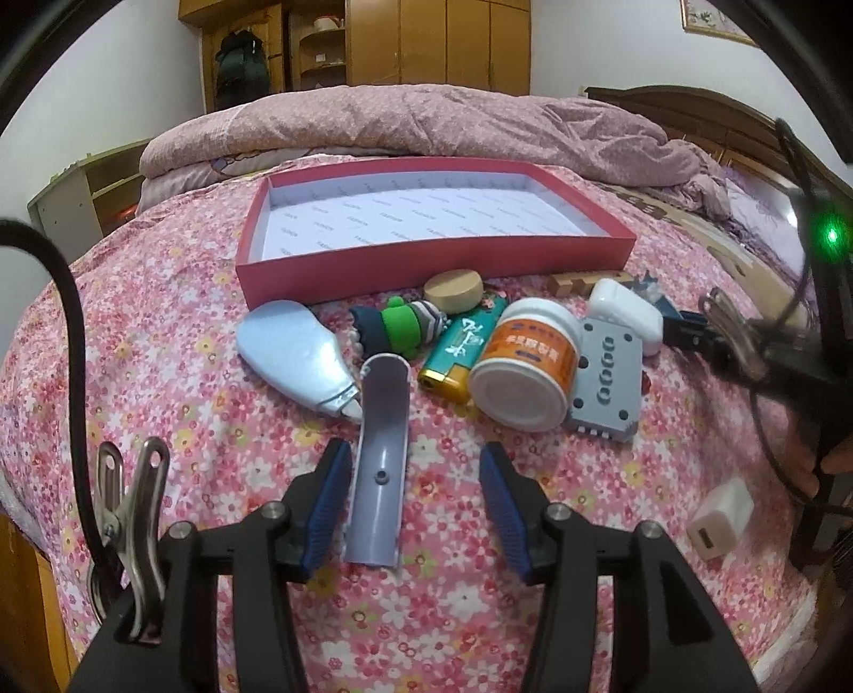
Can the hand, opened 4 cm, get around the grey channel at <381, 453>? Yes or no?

yes

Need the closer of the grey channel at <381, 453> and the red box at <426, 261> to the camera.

the grey channel

